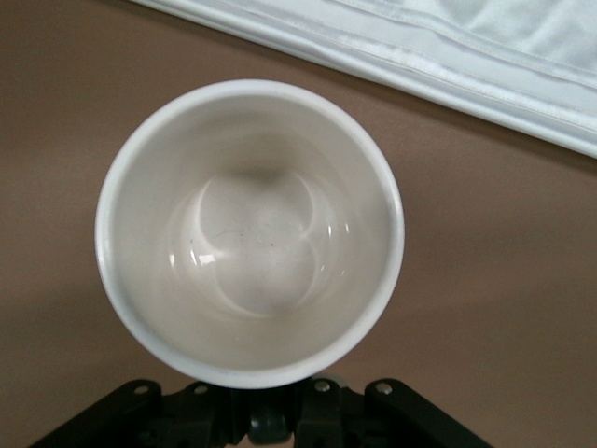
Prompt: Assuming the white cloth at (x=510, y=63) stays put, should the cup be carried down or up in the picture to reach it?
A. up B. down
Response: A

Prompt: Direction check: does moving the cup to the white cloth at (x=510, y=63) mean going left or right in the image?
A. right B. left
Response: A

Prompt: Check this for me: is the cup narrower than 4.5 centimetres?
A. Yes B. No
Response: B

